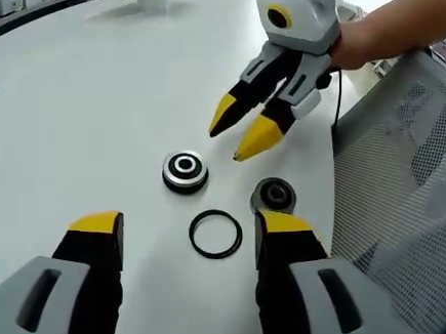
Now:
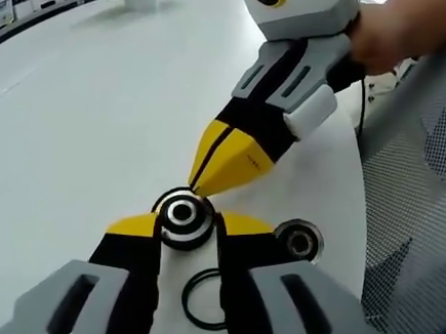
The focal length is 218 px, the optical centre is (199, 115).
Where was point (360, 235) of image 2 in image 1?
[328, 202]
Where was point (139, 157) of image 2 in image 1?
[157, 129]
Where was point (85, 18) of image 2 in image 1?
[98, 14]
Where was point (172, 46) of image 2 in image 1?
[182, 47]
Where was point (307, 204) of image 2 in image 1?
[284, 173]
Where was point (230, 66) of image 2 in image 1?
[230, 67]
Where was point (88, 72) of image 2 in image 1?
[109, 62]
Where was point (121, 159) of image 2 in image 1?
[142, 130]
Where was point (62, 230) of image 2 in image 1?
[90, 180]
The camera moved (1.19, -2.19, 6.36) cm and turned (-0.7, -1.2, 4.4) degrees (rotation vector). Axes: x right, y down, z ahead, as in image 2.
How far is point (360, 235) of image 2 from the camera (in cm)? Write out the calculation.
In image 1: (328, 202)
Lens distortion: too large to triangulate
Depth by eye ≈ 12.8 cm
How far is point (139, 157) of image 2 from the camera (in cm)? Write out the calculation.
In image 1: (157, 129)
Lens distortion: small
Without the rotation = (157, 129) rotated by (0.7, 1.2, -4.4) degrees = (163, 129)
Shift in y = 129 − 157 = -28 px
Pixels from centre = 129 − 115 = 14 px
Depth = (focal length × move down − pixels from centre × move ahead) / shift = (218 × (-2.19) − 14 × 6.36) / (-28) = (-477.42 − 89.04) / (-28) = -566.46 / (-28) = 20.2 cm
